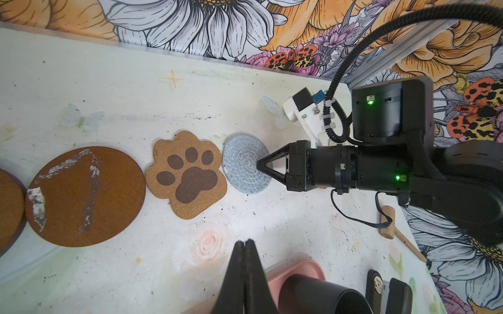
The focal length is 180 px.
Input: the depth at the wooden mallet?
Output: 42.2 cm
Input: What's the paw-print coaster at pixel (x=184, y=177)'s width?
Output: 11.7 cm
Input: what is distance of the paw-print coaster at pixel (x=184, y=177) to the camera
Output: 26.7 cm
